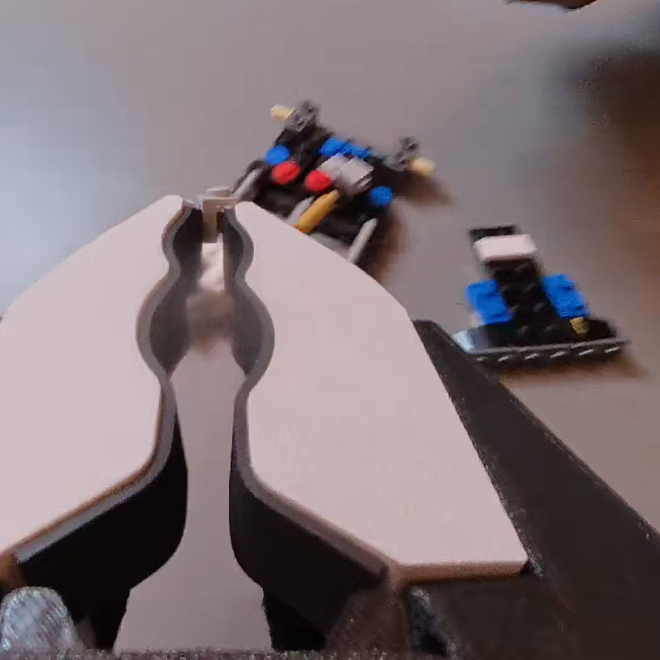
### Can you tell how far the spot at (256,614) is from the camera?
That's 17.7 centimetres.

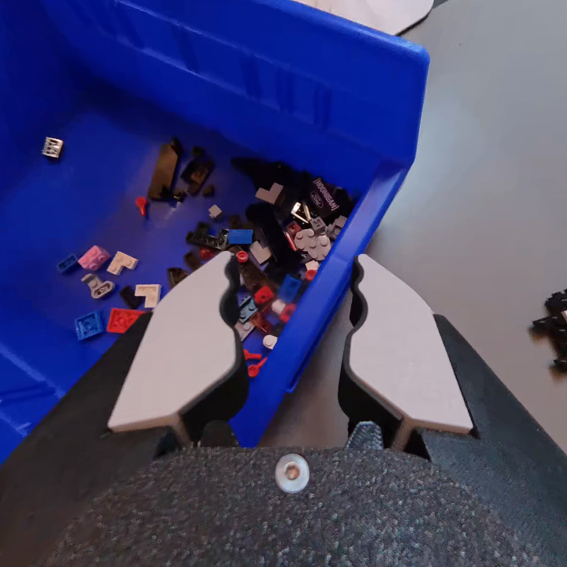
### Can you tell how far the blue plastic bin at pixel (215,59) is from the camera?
That's 16.4 centimetres.

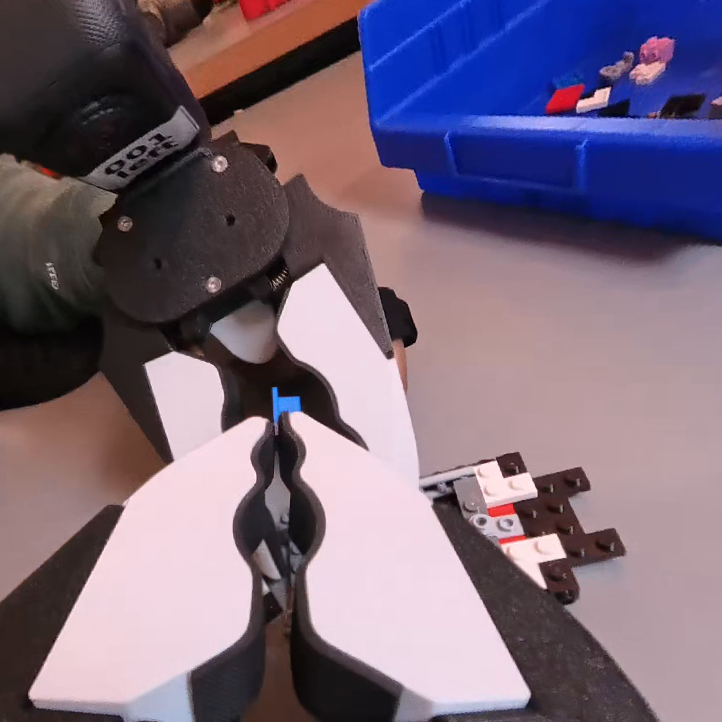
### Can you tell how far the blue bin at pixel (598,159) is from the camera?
That's 25.0 centimetres.

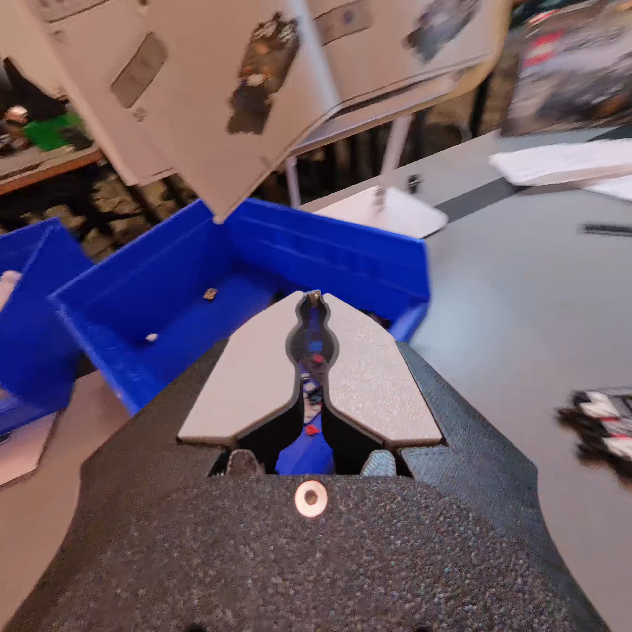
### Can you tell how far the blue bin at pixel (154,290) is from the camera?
That's 32.4 centimetres.

